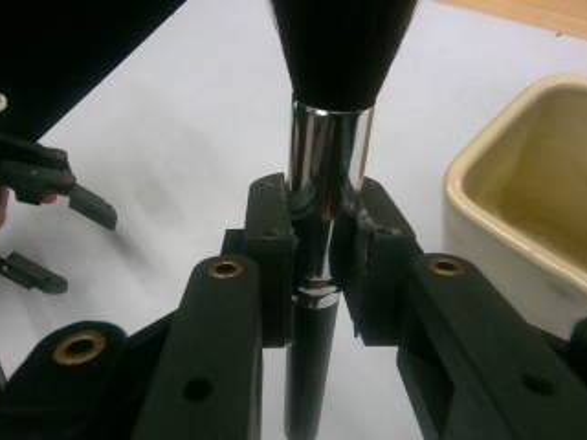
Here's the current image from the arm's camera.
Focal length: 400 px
Estimate depth: the dark handle. (Unit: mm)
~116 mm.
i need the depth for point (x=213, y=70)
(Unit: mm)
~421 mm.
